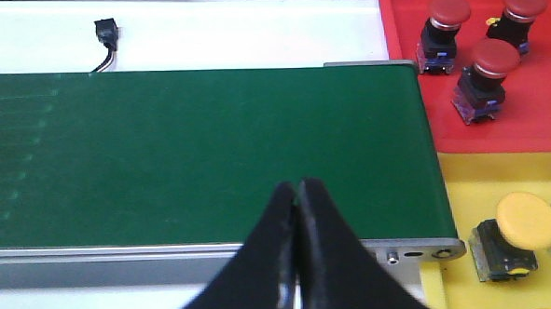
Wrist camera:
**Question:** If I pad the canvas so the yellow tray located at (479, 179) ends up centred, which side needs no padding, left or right?
**Answer:** left

**Question:** Hooking the yellow button located at (527, 219) and towing it rightward across the picture would take it which way, away from the centre or toward the centre?
**Answer:** away from the centre

